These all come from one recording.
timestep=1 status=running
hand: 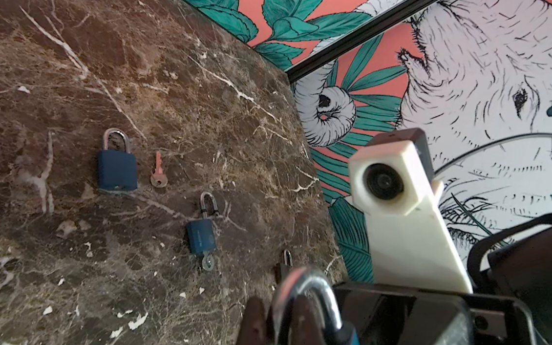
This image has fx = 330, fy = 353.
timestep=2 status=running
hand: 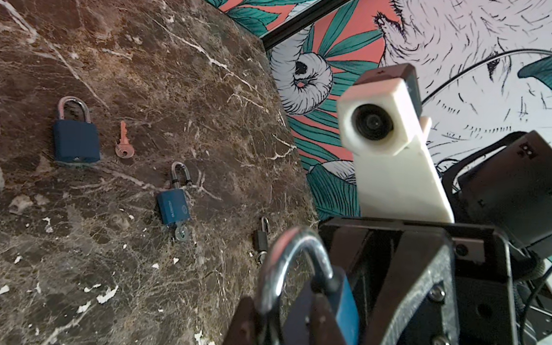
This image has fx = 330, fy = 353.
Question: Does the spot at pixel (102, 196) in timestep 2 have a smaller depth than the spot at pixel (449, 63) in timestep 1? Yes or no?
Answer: yes

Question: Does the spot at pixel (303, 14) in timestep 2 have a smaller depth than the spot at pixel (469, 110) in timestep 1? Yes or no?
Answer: no

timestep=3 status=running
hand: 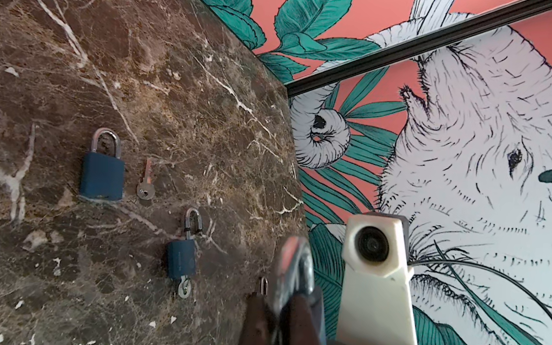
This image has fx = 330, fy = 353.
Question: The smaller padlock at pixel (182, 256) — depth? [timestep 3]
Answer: 37.6 centimetres

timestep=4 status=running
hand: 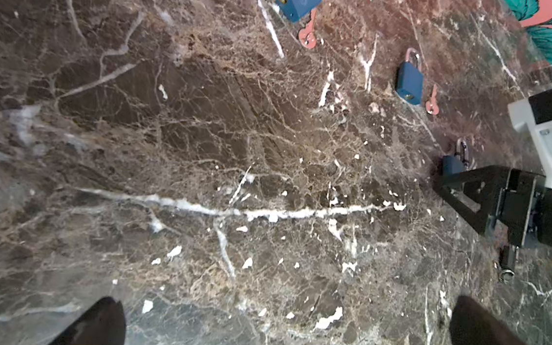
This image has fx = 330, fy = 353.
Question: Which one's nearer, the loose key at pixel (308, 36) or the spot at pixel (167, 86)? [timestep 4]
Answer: the spot at pixel (167, 86)

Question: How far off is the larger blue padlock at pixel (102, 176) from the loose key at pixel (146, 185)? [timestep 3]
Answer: 6.1 centimetres

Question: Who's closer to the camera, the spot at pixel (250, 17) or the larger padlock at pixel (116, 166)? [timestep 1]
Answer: the larger padlock at pixel (116, 166)

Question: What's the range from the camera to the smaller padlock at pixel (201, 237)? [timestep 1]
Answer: 40.8 centimetres

